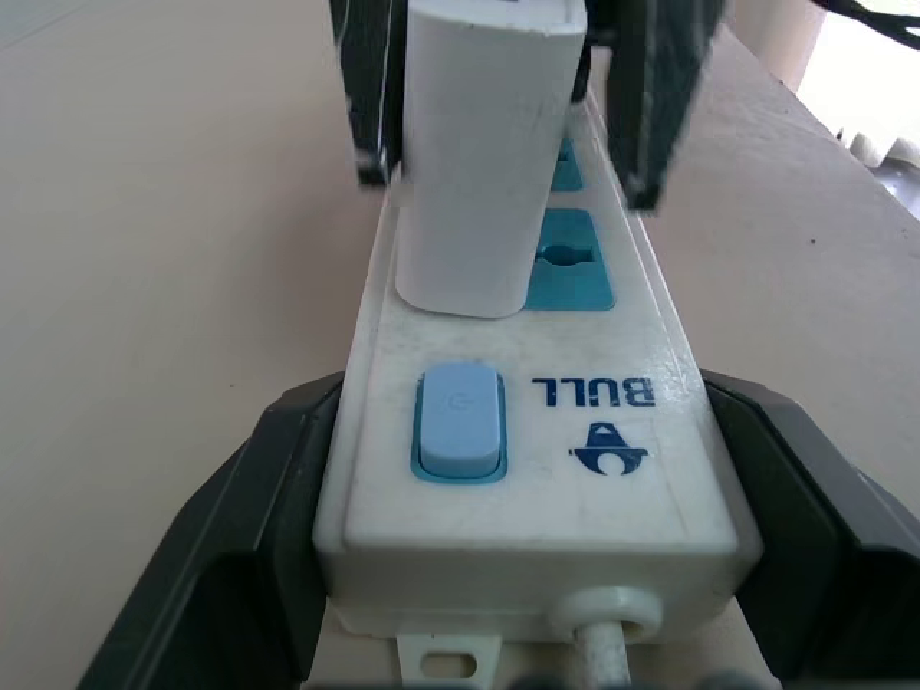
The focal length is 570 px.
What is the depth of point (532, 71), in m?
0.072
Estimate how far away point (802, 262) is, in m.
0.169
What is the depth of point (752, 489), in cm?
7.4
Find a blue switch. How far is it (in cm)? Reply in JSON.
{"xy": [457, 444], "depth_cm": 7.7}
